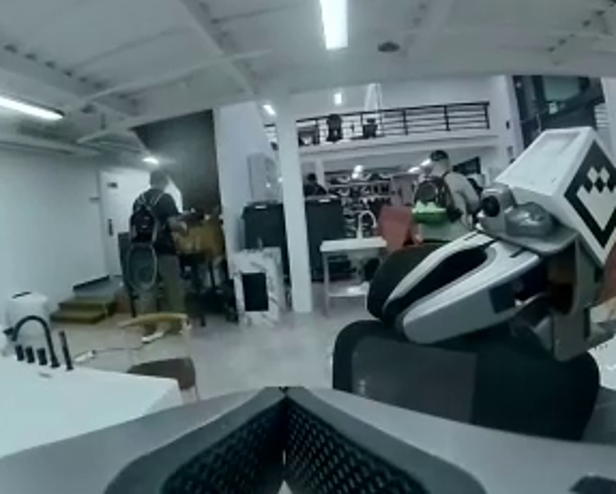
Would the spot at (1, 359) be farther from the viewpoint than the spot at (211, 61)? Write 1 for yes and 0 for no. 0
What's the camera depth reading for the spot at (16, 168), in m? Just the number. 3.27
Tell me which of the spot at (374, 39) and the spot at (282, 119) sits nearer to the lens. spot at (374, 39)
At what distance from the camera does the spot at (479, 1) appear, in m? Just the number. 2.32
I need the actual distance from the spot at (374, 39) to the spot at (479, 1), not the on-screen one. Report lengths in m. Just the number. 1.12
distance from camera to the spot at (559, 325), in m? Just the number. 0.20
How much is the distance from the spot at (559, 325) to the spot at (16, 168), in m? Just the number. 5.20
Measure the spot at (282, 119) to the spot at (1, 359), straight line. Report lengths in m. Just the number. 3.50
